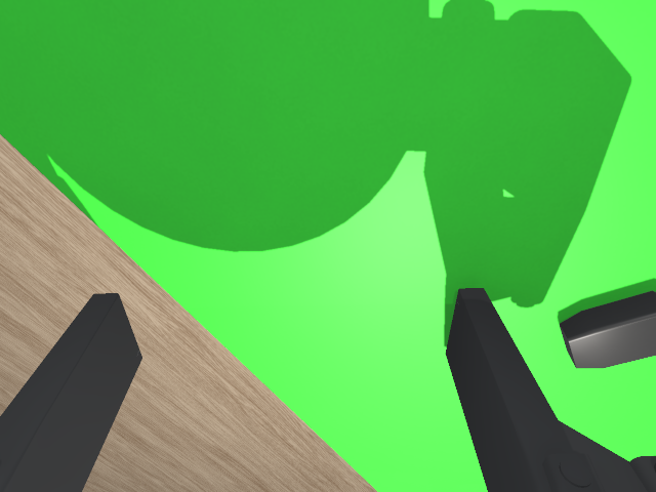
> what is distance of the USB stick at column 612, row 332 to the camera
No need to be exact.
4in
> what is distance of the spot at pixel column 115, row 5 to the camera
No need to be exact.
3in
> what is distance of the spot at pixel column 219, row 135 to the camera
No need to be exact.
4in
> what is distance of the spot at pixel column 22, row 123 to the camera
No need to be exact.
4in
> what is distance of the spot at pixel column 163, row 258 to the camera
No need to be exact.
4in
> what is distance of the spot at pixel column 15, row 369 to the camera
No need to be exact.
53in
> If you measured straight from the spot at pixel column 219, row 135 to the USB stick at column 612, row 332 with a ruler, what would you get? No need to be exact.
4in
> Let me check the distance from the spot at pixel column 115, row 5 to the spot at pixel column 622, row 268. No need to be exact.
5in
